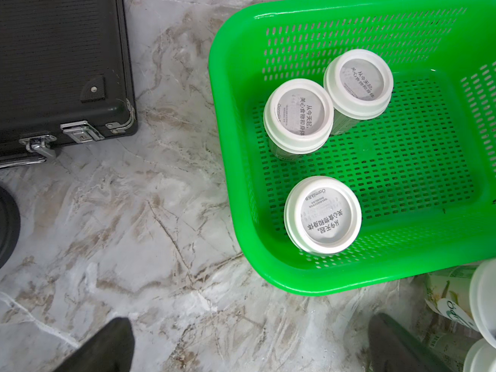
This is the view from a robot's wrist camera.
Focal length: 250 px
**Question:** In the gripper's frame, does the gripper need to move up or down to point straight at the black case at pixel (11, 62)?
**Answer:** Move the gripper up.

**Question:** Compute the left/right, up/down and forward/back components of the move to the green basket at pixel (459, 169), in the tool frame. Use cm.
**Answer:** It's 27.5cm right, 4.8cm down and 24.2cm forward.

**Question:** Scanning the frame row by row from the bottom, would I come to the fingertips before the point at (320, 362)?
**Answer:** No.

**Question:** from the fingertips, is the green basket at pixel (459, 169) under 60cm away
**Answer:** yes

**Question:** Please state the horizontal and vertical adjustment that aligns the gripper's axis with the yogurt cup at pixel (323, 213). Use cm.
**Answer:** Move 6.9cm right and 4.4cm down.

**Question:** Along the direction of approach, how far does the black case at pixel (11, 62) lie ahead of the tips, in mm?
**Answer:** Still 225mm.

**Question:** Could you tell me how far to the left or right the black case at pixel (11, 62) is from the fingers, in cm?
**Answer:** 24.7cm left, roughly.

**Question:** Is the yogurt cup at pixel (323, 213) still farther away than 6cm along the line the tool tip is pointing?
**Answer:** yes

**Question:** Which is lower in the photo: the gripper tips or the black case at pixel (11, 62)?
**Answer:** The gripper tips are lower in the photo.

